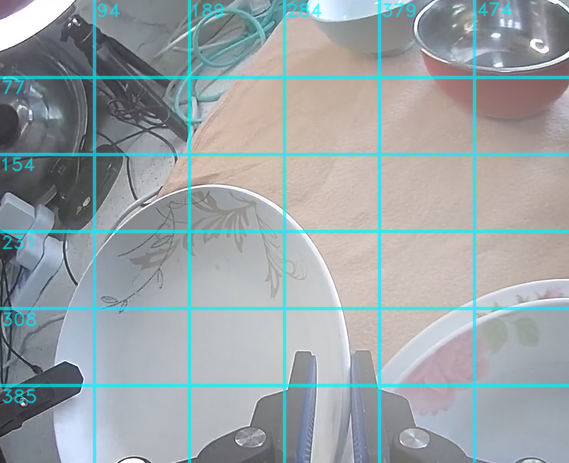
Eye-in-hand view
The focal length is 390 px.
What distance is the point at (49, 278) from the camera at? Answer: Approx. 46.9 cm.
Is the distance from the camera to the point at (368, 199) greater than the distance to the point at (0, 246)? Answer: No.
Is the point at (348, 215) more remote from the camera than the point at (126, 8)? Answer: No.
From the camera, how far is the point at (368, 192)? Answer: Approx. 24.0 cm.
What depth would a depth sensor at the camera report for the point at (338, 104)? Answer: Approx. 29.2 cm.
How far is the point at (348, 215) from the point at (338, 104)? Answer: Approx. 10.4 cm.
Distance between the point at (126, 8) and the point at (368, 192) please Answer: Approx. 45.7 cm.
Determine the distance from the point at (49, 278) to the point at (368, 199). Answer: Approx. 45.6 cm.
